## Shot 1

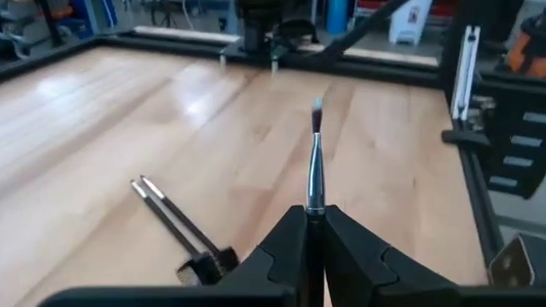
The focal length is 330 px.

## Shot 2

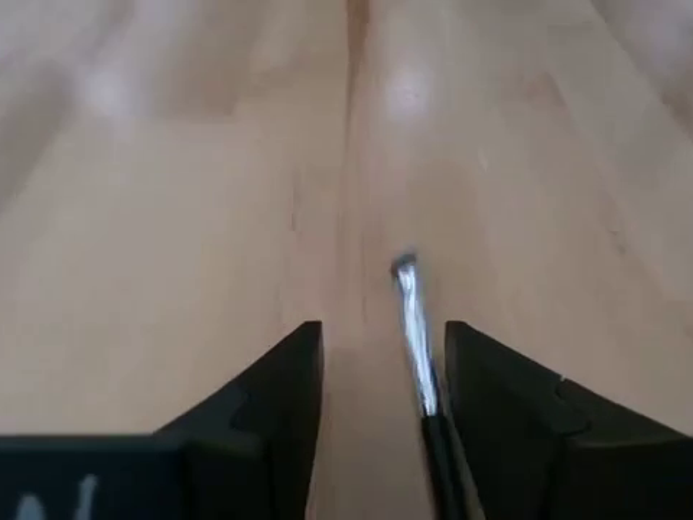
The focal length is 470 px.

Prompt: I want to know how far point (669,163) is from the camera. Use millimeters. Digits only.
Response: 171

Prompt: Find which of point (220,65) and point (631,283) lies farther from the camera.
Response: point (220,65)

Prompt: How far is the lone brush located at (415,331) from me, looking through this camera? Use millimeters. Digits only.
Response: 122

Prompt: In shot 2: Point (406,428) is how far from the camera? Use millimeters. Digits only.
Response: 106

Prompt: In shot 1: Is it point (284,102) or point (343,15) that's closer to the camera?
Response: point (284,102)

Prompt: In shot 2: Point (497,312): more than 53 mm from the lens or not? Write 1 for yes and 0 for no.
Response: 1

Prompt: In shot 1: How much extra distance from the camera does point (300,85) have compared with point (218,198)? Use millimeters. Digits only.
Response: 244

